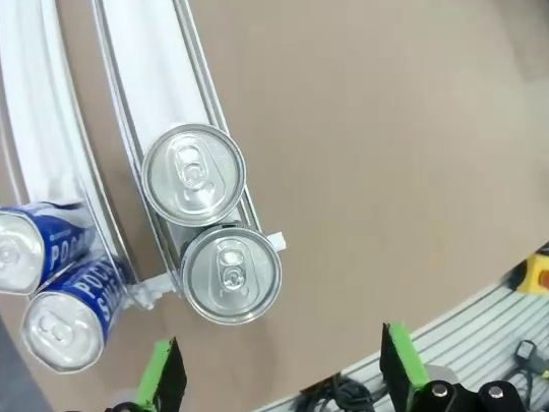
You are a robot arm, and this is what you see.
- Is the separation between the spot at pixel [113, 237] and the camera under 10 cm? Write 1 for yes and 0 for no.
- 0
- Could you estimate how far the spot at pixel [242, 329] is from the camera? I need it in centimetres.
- roughly 34 cm
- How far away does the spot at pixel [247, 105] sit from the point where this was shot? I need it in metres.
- roughly 0.34 m
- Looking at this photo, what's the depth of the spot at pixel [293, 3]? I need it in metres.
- roughly 0.35 m
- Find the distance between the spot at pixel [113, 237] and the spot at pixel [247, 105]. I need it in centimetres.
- roughly 17 cm
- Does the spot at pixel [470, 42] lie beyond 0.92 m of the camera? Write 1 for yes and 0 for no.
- 0
